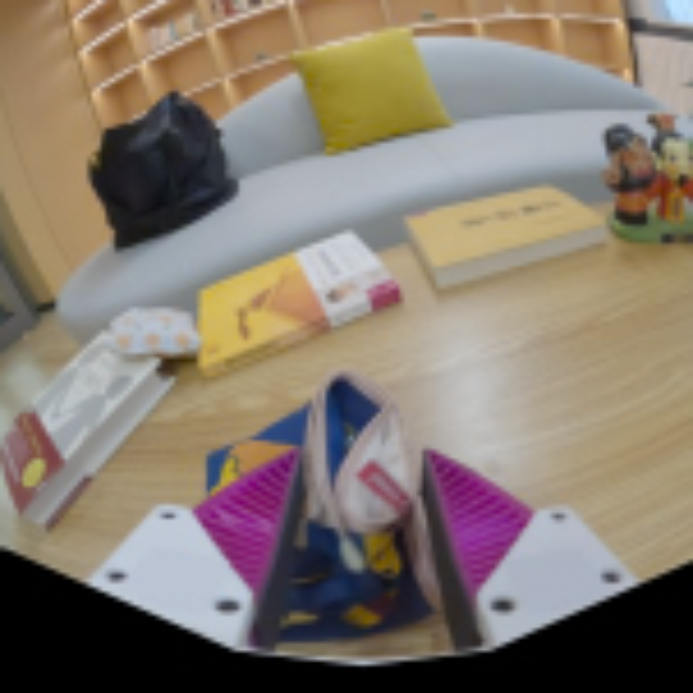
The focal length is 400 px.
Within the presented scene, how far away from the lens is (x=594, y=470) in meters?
0.200

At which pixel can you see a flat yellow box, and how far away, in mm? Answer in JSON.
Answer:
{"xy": [502, 231], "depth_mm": 380}

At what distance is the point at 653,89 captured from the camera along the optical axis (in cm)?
175.0

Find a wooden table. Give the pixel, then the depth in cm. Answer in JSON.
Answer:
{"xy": [608, 378], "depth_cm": 24.3}

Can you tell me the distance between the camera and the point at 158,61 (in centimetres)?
204.7

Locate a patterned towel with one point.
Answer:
(346,470)

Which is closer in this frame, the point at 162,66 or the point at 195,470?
the point at 195,470

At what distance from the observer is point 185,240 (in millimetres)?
839

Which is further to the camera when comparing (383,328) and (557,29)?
(557,29)

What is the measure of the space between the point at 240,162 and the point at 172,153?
1.254 ft

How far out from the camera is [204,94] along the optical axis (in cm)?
224.6

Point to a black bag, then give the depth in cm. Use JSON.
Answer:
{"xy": [162, 167], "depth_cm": 81.8}

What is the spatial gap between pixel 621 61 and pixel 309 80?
261.6 centimetres

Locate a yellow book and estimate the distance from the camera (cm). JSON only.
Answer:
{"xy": [263, 309], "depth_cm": 39.5}

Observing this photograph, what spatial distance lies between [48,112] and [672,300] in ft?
9.667

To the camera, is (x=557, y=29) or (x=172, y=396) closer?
(x=172, y=396)

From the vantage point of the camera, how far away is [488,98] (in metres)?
1.079

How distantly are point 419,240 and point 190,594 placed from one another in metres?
0.390

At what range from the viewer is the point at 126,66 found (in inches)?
80.51

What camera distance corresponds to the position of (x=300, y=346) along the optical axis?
1.204 feet

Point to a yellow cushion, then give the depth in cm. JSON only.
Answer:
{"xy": [374, 89], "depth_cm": 101.4}

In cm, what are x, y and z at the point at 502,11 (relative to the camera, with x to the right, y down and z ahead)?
(104.9, -223.3, 183.3)

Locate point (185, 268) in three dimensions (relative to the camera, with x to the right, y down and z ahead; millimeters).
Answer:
(-317, -146, 734)
